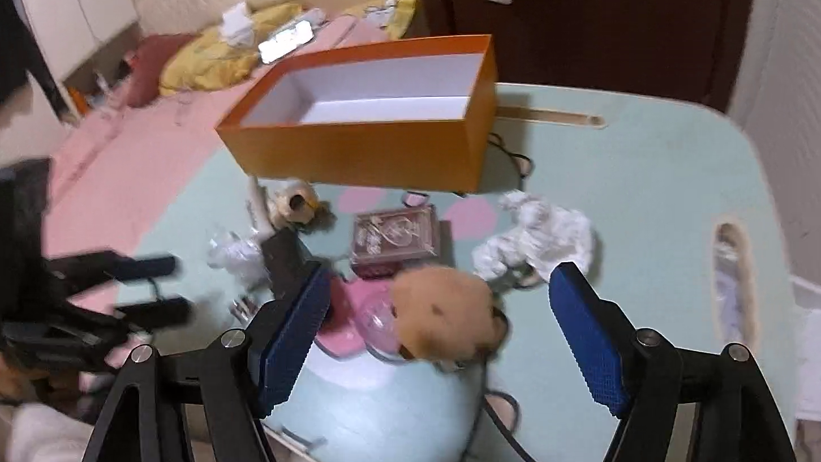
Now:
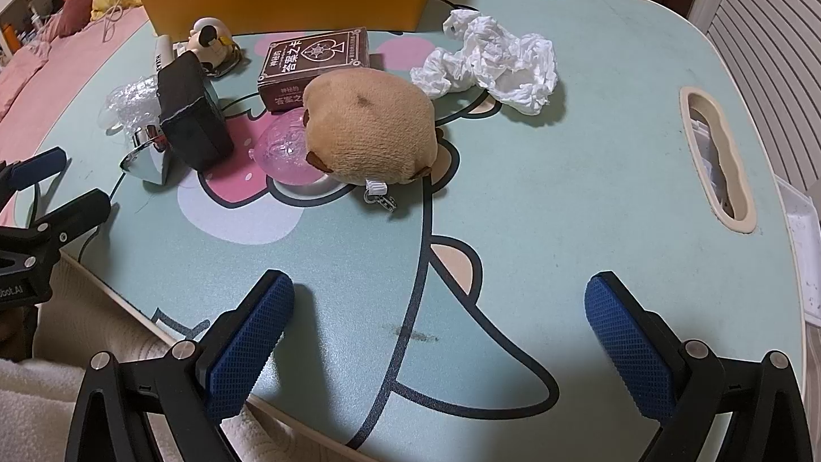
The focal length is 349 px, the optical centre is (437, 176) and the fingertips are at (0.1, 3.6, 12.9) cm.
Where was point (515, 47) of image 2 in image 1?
[558, 227]
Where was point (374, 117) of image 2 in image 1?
[445, 322]
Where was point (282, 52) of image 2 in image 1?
[367, 230]
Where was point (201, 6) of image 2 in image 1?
[281, 155]
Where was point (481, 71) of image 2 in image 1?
[530, 252]
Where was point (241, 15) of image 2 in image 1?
[320, 166]
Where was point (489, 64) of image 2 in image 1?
[536, 247]
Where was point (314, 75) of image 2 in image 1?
[397, 262]
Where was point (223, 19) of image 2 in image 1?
[306, 176]
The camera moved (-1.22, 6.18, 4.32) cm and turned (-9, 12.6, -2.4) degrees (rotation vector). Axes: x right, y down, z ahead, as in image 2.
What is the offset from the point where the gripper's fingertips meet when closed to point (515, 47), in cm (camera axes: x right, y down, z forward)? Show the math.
Same point in image 1: (558, 227)
Lens distortion: too large to triangulate
Estimated depth ≈ 15.3 cm
Right of the camera ≈ 3.6 cm
Down from the camera ≈ -6.1 cm
Offset = (right, down, depth) - fingertips = (3.6, -6.1, 15.3) - (0.1, 3.6, 12.9) = (3.5, -9.7, 2.4) cm
Between the fingers? no
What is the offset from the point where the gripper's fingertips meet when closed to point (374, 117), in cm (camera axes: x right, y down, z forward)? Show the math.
Same point in image 1: (445, 322)
Lens distortion: too large to triangulate
Estimated depth ≈ 11.6 cm
Right of the camera = (x - centre x) · depth / focal length = (374 - 437) · 11.6 / 349 = -2.1 cm
Down from the camera = (y - centre y) · depth / focal length = (117 - 176) · 11.6 / 349 = -2.0 cm
Offset = (right, down, depth) - fingertips = (-2.1, -2.0, 11.6) - (0.1, 3.6, 12.9) = (-2.2, -5.6, -1.3) cm
Between the fingers? no
